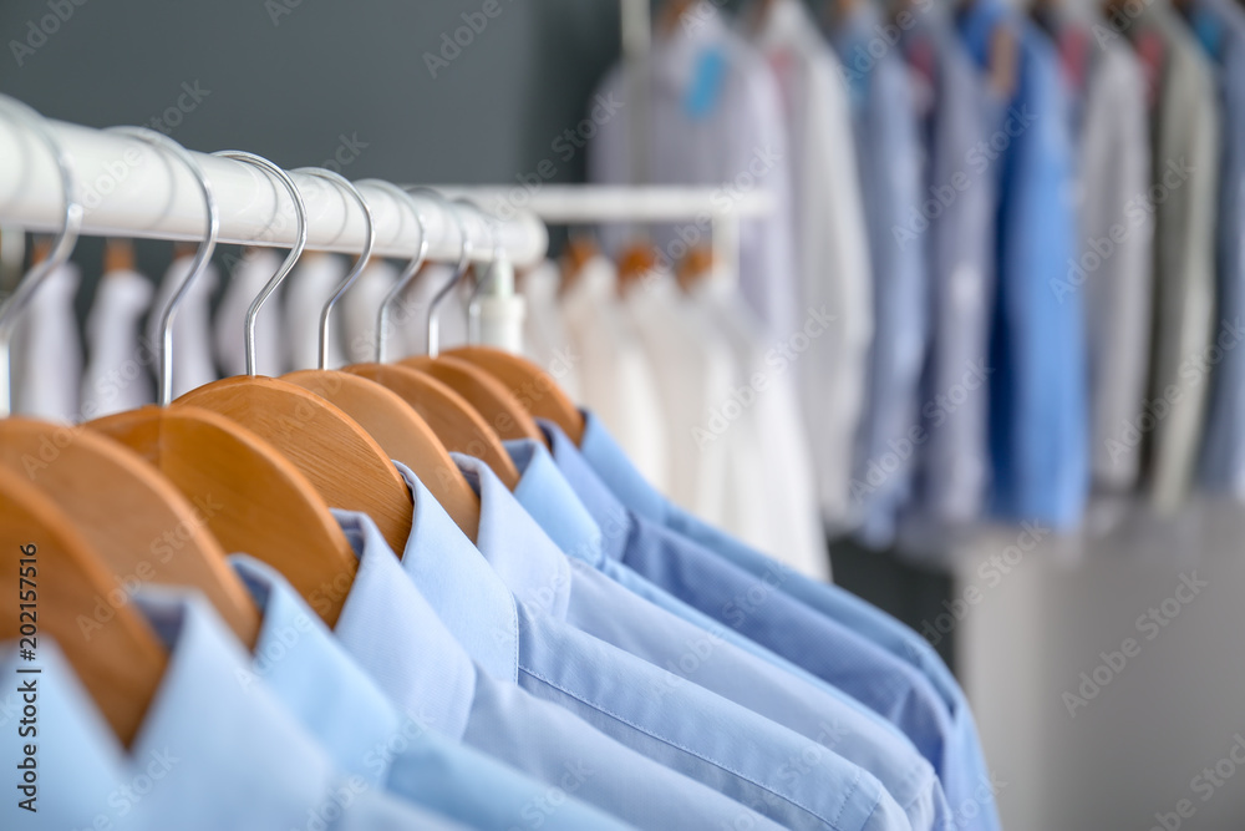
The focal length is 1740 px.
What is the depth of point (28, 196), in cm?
48.6
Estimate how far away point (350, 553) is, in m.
0.534
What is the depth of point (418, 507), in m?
0.561
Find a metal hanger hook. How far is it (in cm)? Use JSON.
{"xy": [198, 254], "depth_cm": 54.6}
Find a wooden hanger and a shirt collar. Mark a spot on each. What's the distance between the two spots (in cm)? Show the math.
Wooden hanger: pixel (235, 461), depth ≈ 52.6 cm
Shirt collar: pixel (401, 636), depth ≈ 53.0 cm
Offset in the image plane ≈ 7.3 cm
Depth offset = 53.0 − 52.6 = 0.4 cm
Distance = √(offset in the image plane² + depth offset²) = √(7.3² + 0.4²) = 7.3 cm
